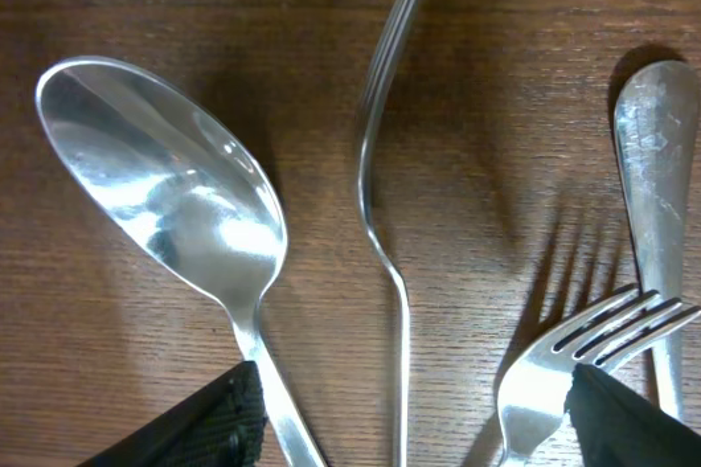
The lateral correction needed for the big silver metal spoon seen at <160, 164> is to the left.
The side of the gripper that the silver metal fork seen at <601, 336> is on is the right.
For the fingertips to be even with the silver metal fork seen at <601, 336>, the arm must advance 25 mm.
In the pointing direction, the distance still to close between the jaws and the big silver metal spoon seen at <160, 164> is 24 mm.
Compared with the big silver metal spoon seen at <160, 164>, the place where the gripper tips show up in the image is lower.
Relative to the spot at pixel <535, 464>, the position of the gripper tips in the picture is higher.
